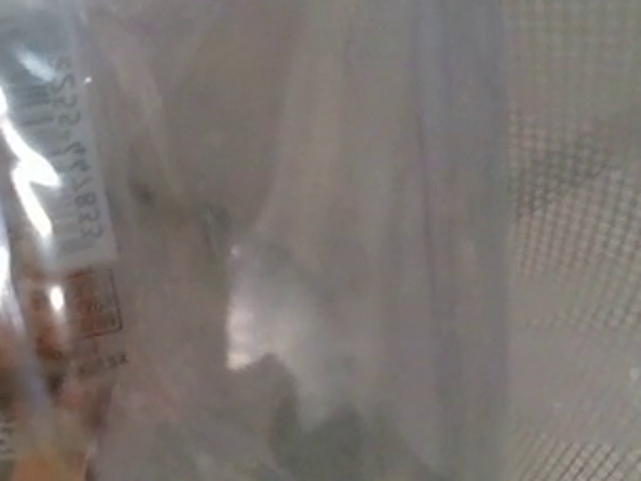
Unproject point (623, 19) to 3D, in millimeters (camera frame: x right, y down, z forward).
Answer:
(50, -37, 147)

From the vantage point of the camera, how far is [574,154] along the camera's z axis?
0.177 metres

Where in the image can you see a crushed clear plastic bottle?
(112,234)

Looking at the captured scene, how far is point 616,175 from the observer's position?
0.559 feet

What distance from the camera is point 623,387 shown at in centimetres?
19.0

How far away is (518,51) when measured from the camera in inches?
6.67

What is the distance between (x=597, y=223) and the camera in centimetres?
18.2

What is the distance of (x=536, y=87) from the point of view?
0.173m

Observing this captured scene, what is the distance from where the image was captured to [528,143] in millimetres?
186

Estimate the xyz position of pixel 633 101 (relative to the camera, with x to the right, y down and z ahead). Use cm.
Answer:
(5.5, -2.5, 15.7)

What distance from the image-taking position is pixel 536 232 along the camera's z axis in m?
0.201
